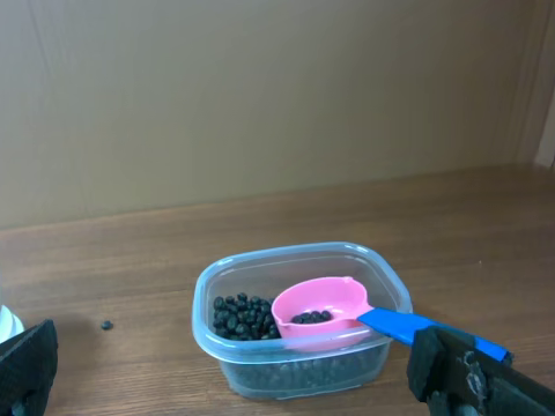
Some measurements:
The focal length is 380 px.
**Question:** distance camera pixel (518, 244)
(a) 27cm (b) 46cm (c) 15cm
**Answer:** (b)

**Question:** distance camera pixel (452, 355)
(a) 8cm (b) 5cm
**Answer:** (a)

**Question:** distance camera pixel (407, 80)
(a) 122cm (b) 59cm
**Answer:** (b)

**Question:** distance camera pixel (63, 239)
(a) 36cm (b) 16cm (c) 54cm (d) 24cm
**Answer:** (c)

